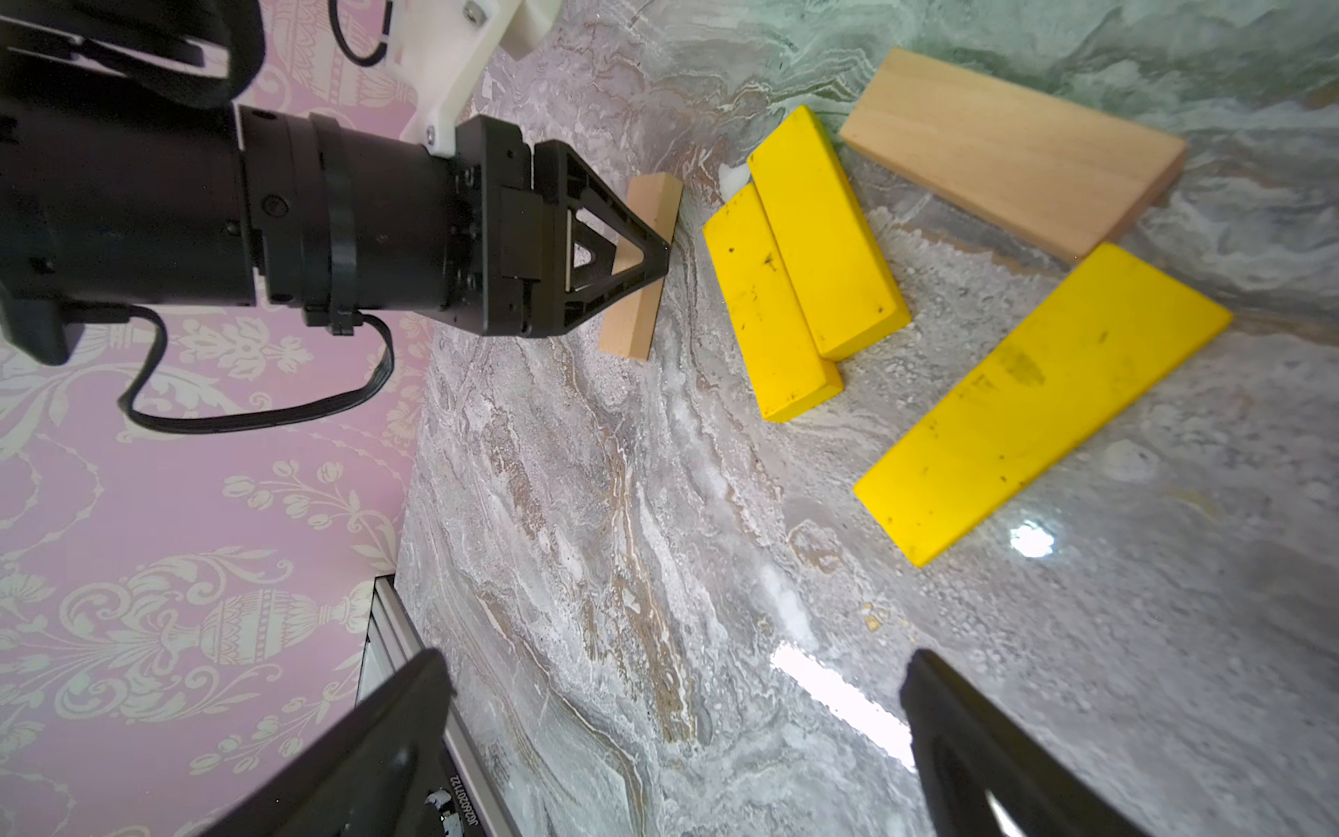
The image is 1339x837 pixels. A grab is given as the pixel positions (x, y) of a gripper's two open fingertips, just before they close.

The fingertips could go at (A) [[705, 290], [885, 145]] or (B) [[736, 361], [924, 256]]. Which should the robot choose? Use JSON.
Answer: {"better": "B", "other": "blocked"}

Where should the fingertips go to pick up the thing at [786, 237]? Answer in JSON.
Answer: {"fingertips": [[728, 338], [913, 234]]}

